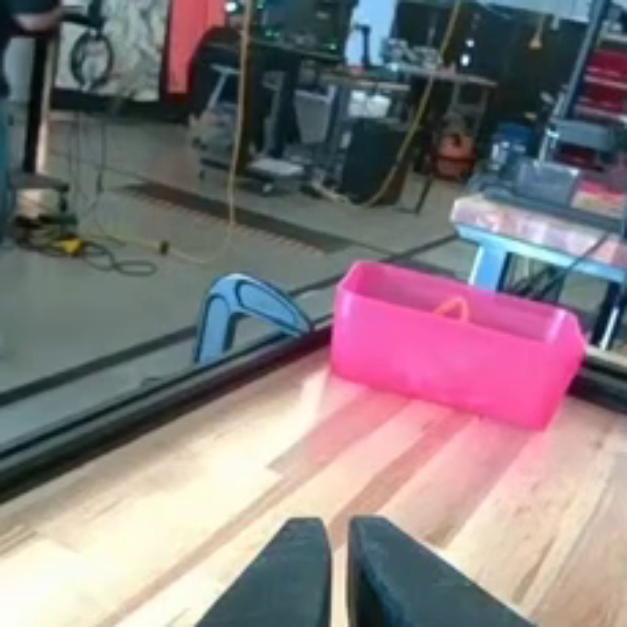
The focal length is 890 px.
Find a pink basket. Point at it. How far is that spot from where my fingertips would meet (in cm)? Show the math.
Where the fingertips would meet: at (345, 563), depth ≈ 11.0 cm
Pink basket: at (461, 346), depth ≈ 63.8 cm
Ahead = object depth − fingertip depth = 63.8 − 11.0 = 52.8 cm
Right of the fingertips ≈ 13.2 cm
Down from the fingertips ≈ -6.3 cm
Distance = √(ahead² + right² + down²) = √(52.8² + 13.2² + (-6.3)²) = 54.8 cm
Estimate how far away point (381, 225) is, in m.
4.989
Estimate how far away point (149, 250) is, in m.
4.117
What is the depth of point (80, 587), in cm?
37.9
